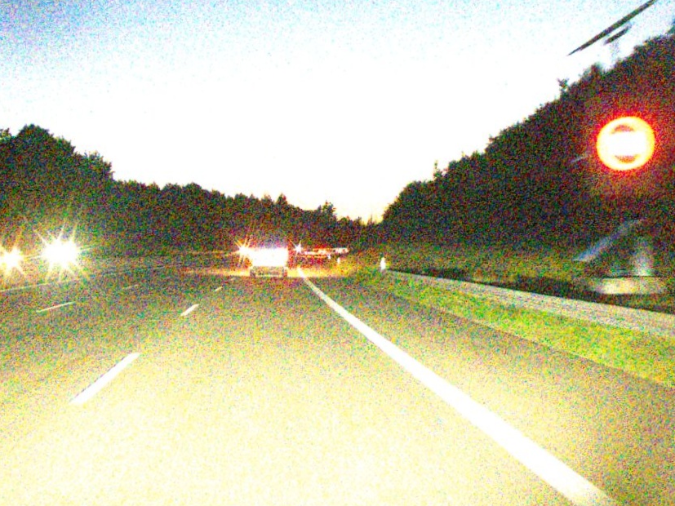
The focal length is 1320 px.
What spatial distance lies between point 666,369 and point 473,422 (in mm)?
5324

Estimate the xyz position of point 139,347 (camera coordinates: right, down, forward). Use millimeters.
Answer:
(-3070, 1392, 20288)

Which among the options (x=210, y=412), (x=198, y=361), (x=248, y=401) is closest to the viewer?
(x=210, y=412)

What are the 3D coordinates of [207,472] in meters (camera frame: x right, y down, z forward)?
(-0.90, 1.45, 9.10)

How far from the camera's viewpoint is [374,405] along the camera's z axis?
13.4 m

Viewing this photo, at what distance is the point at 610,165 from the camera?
2655 centimetres

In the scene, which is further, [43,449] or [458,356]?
[458,356]

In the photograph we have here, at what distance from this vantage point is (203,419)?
1203cm

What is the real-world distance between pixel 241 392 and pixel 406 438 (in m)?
3.60

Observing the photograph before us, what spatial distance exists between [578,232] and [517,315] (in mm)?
19750

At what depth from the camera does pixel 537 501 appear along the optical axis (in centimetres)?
827

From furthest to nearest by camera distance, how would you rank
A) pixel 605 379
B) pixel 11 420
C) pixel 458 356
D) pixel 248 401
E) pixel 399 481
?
pixel 458 356
pixel 605 379
pixel 248 401
pixel 11 420
pixel 399 481

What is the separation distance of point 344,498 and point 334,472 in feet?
2.64

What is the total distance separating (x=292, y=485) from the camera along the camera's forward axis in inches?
342

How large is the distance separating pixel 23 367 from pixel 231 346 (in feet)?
15.2

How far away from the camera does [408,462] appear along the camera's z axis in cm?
965

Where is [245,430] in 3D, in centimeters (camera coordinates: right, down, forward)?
(-80, 147, 1142)

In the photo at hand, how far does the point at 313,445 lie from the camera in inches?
411

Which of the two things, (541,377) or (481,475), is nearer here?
(481,475)

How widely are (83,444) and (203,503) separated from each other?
8.46 feet

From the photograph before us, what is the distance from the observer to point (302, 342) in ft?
72.5

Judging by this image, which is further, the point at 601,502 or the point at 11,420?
the point at 11,420

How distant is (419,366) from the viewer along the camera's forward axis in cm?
1806
